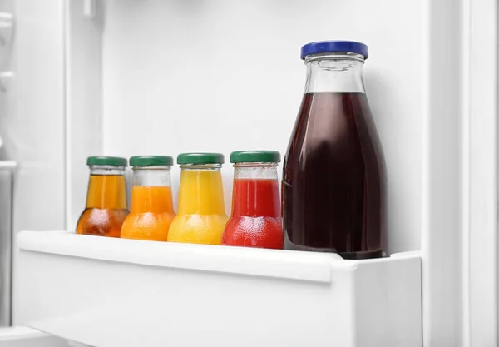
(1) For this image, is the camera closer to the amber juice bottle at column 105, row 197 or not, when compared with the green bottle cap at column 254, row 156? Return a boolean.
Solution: False
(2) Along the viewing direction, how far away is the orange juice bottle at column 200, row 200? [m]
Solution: 0.912 meters
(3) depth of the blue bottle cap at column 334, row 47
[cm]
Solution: 81.0 centimeters
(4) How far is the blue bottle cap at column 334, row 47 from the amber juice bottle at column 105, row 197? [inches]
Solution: 12.8 inches
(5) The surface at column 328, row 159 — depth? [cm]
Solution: 79.8 centimeters
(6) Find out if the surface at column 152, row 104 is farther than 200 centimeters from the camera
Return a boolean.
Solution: False
